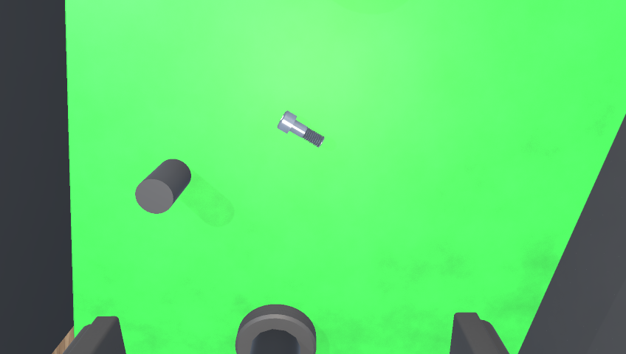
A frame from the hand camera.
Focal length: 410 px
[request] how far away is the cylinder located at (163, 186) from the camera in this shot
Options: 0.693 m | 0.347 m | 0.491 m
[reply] 0.347 m
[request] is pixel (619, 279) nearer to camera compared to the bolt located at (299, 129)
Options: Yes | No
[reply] No
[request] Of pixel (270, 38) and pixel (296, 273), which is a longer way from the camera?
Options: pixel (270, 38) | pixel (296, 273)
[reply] pixel (296, 273)
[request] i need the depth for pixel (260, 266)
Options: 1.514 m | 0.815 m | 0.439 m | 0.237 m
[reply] 0.439 m
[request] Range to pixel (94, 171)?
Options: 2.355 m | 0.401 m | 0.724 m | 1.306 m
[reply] 0.401 m
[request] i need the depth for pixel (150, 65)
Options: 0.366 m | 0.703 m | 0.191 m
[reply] 0.366 m
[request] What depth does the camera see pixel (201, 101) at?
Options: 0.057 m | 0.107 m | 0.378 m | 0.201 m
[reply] 0.378 m
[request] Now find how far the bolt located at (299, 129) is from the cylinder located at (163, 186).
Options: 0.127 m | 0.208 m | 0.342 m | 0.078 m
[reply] 0.127 m
